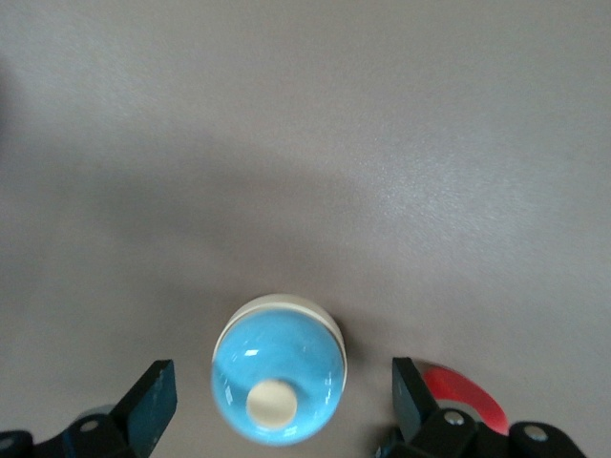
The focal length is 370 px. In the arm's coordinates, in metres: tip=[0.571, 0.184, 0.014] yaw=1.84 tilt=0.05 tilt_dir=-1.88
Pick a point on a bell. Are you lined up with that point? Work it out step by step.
Bell: at (278, 366)
Where the gripper would land: (283, 364)
Error right in the picture ≈ -0.001 m
Error up in the picture ≈ 0.007 m
Picture right, in the arm's axes = (cos(yaw), sin(yaw)) = (cos(1.84), sin(1.84)) = (-0.266, 0.964)
Picture up, in the arm's axes = (-sin(yaw), cos(yaw)) = (-0.964, -0.266)
Move = error right × picture right + error up × picture up = -0.001 × (-0.266, 0.964) + 0.007 × (-0.964, -0.266) = (-0.006, -0.003) m
Goal = tip + move = (0.571, 0.184) + (-0.006, -0.003) = (0.565, 0.181) m
Length of the move = √((-0.006)² + (-0.003)²) = 0.007 m
Lined up (within 0.02 m)? 0.007 < 0.02, so yes
